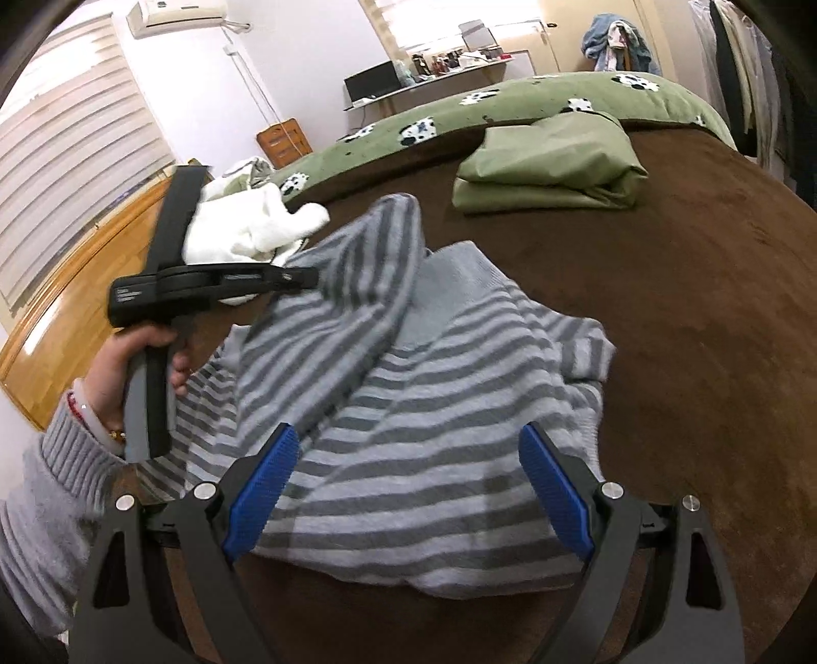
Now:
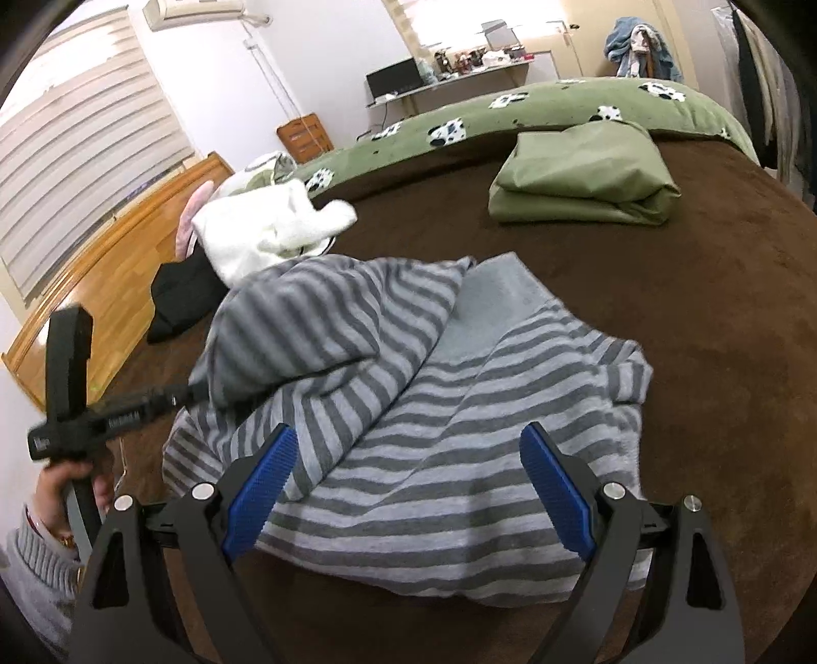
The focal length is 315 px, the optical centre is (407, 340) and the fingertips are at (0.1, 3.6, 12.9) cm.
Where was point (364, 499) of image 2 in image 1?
[309, 481]
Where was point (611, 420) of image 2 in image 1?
[562, 394]
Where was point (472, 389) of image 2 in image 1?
[418, 369]
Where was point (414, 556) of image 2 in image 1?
[352, 538]
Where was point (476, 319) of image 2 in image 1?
[431, 305]
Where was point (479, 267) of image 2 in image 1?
[435, 255]
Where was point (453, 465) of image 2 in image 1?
[393, 443]
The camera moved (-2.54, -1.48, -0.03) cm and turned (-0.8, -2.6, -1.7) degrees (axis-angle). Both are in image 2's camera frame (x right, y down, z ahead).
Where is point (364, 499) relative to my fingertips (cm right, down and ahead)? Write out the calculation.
Match in image 1: (309, 481)
Lens distortion: too large to triangulate
Estimated depth ≈ 16.7 cm
Right of the camera ≈ -2.5 cm
Down from the camera ≈ 9.3 cm
Offset = (right, down, depth) − fingertips = (-2.5, 9.3, 16.7) − (0.1, 3.6, 12.9) = (-2.6, 5.7, 3.8) cm
Between the fingers? no
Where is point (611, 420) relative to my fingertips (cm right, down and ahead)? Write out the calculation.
Match in image 1: (562, 394)
Lens distortion: too large to triangulate
Estimated depth ≈ 13.1 cm
Right of the camera ≈ 10.3 cm
Down from the camera ≈ 4.1 cm
Offset = (right, down, depth) − fingertips = (10.3, 4.1, 13.1) − (0.1, 3.6, 12.9) = (10.2, 0.5, 0.2) cm
Between the fingers? no
